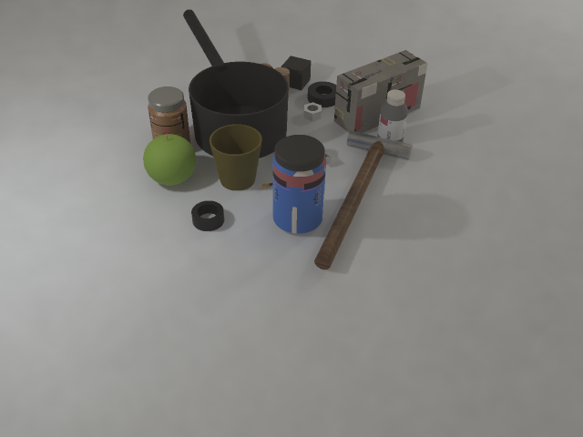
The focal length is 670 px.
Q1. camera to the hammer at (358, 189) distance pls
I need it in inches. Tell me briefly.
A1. Maybe 42 inches.

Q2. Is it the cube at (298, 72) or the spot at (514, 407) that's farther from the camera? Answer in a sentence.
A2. The cube at (298, 72) is the farther one.

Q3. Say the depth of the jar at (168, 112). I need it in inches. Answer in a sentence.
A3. That's 43 inches.

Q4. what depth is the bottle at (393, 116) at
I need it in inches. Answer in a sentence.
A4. It's 45 inches away.

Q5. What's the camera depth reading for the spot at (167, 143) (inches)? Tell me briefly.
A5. Roughly 41 inches from the viewpoint.

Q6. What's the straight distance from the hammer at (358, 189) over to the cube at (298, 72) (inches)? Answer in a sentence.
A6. That's roughly 13 inches.

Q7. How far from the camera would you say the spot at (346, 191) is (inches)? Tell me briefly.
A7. Approximately 43 inches.

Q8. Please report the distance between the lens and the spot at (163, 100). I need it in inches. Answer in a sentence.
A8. That's 43 inches.

